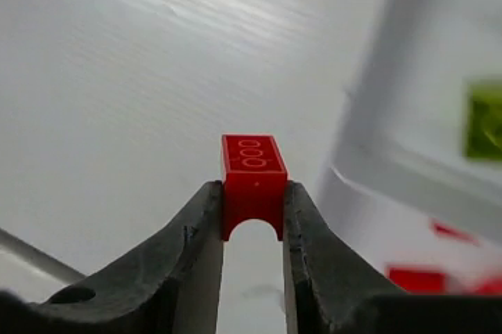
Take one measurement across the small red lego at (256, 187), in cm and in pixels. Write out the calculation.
Actual size ≈ 1.5 cm
Endpoints: (223, 187), (284, 187)
Apparent size = 284 - 223 = 61 px
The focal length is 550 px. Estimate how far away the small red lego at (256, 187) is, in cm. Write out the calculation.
Depth = focal length * actual size / apparent size = 550 * 1.5 / 61 = 13.5 cm
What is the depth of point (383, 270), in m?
0.309
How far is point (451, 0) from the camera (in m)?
0.242
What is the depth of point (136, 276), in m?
0.083
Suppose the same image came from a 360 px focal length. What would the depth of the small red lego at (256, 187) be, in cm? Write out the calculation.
Depth = focal length * actual size / apparent size = 360 * 1.5 / 61 = 8.9 cm
